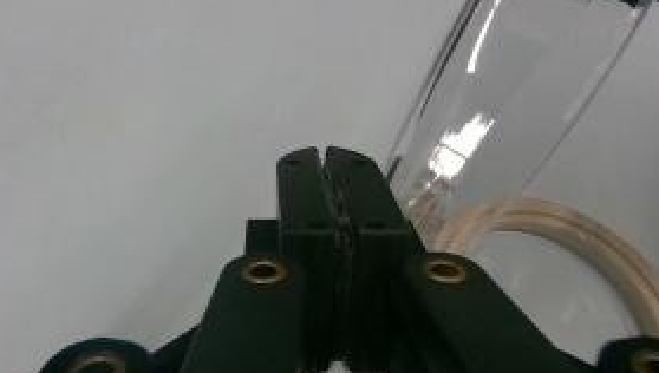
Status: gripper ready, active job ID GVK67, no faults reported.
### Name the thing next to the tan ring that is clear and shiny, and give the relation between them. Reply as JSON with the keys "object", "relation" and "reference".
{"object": "clear transparent container", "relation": "next to", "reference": "tan ring"}

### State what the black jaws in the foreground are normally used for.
gripping and picking up objects

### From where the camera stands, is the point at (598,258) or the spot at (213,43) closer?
point at (598,258)

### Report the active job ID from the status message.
GVK67

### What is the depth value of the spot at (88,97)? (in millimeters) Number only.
274

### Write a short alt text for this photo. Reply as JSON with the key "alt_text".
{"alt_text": "A black robotic gripper with closed jaws in front of a clear, shiny object and a tan ring on a pale surface"}

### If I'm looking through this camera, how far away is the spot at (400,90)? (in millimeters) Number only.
327

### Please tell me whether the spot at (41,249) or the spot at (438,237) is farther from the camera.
spot at (41,249)

